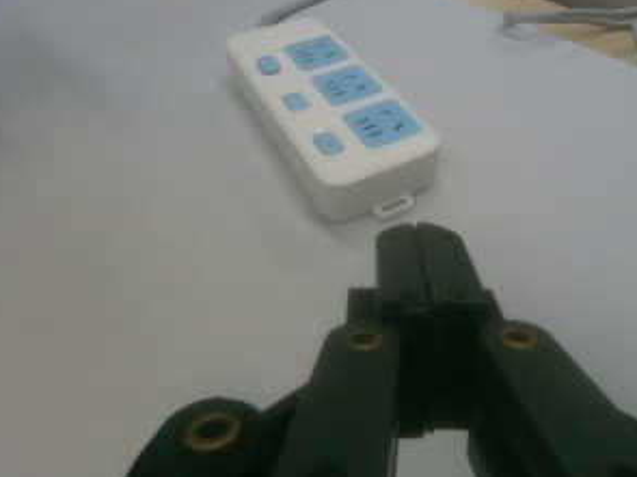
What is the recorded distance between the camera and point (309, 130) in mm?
253

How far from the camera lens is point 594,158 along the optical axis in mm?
266

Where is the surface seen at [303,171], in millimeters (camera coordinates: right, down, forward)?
(-7, -36, 252)

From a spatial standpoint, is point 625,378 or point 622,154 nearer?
point 625,378

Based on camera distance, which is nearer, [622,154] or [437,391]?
[437,391]

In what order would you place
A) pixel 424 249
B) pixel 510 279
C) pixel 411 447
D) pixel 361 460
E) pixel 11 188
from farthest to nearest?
pixel 11 188, pixel 510 279, pixel 411 447, pixel 424 249, pixel 361 460

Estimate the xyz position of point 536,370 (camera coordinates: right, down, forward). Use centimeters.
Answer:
(3.0, 1.8, 6.2)

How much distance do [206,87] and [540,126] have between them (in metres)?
0.229

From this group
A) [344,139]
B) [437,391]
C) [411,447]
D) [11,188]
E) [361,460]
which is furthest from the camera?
[11,188]

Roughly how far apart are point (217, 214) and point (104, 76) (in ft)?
0.558

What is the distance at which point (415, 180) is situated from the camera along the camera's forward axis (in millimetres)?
247

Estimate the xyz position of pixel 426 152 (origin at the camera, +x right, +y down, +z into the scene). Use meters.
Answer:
(0.056, -0.044, 0.237)

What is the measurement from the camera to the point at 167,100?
1.081 ft

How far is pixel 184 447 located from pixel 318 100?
238 mm

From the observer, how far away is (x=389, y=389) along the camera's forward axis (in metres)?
0.061

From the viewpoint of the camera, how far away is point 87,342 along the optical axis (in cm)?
21.9

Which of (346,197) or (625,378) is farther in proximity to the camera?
(346,197)

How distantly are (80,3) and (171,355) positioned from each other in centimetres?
36.4

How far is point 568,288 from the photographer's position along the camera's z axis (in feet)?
0.698

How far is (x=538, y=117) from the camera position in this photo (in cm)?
29.4

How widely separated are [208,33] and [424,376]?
37.2cm

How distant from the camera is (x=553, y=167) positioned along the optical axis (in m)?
0.264

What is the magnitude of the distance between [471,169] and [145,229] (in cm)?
18.4
